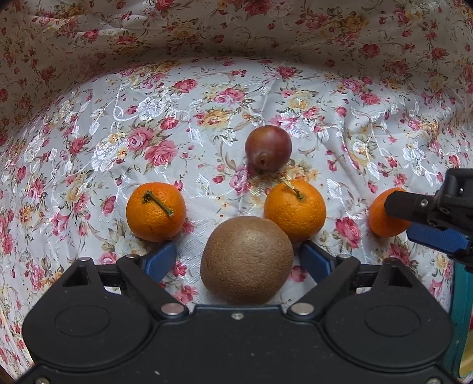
### To crop the dark red round plum out of the photo while keeping the fuzzy brown oval kiwi, which edge should you trim from: bottom or top?
Top

### Reading the photo as a north-up map, which of the fuzzy brown oval kiwi or the dark red round plum would you reach first when walking in from its northern edge?
The dark red round plum

### Pulled directly away from the camera, would the fuzzy brown oval kiwi lead the way ahead of the dark red round plum?
No

